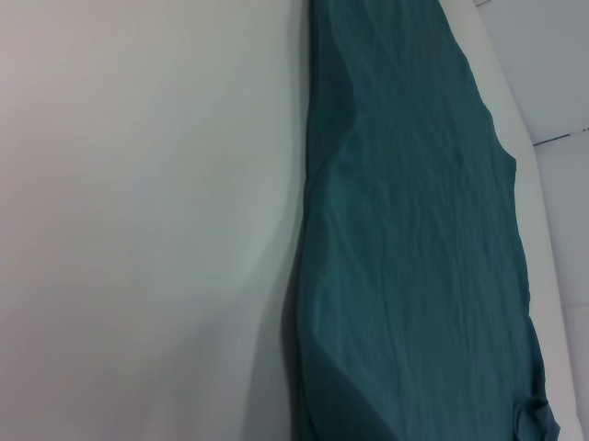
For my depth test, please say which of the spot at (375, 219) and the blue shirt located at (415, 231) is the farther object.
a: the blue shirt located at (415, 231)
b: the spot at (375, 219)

a

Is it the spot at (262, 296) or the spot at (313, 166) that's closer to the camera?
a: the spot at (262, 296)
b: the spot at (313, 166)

a

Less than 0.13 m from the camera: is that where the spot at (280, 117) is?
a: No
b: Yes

a

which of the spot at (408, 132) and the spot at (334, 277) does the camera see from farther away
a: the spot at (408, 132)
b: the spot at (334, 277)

a

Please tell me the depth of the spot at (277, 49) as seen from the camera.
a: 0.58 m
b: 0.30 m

b

